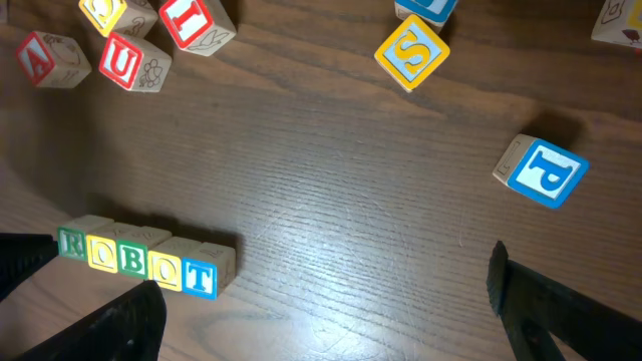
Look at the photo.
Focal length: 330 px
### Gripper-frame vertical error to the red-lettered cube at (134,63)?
52 mm up

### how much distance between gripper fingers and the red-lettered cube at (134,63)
205 mm

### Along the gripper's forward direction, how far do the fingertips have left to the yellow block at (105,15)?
167 mm

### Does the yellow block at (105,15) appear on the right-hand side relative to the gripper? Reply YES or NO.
NO

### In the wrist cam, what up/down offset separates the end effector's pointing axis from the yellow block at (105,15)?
81 mm up

